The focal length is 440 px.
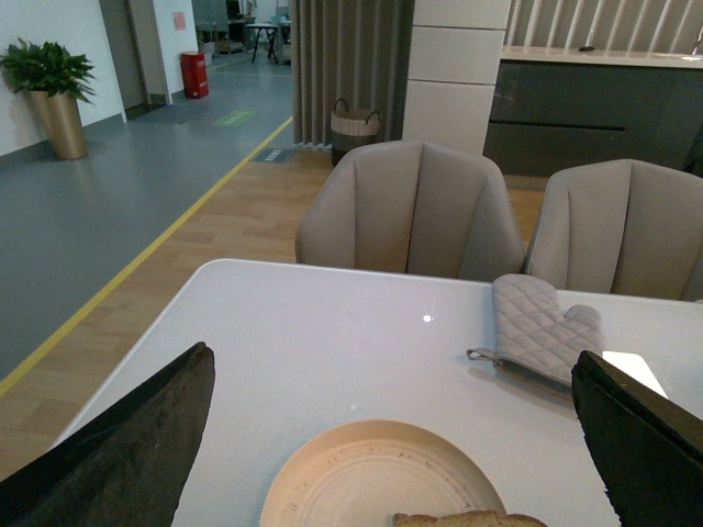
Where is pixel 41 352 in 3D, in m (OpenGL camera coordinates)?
(-1.122, -0.303, -1.573)

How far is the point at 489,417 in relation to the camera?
0.519m

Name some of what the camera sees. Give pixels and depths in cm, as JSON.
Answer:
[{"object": "plate", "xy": [363, 473], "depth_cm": 44.6}]

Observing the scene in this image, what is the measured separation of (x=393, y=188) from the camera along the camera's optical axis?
2.857 ft

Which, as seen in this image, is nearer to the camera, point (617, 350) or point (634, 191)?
point (617, 350)

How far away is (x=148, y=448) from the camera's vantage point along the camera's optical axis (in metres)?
0.073

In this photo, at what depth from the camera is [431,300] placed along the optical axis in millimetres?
754

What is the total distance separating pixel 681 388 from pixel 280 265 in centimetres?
65.8

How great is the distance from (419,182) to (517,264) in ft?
0.809

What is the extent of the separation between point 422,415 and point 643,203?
63.7cm

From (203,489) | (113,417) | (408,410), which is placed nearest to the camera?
(113,417)

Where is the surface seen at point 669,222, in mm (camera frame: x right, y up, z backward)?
(605, 89, -825)

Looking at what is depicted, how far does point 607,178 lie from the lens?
2.721 feet

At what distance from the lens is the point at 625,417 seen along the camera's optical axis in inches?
3.21

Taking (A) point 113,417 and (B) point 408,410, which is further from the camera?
(B) point 408,410

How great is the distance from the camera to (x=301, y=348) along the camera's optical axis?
627 mm

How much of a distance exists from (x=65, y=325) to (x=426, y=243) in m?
1.517

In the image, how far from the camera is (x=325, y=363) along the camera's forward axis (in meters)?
0.601
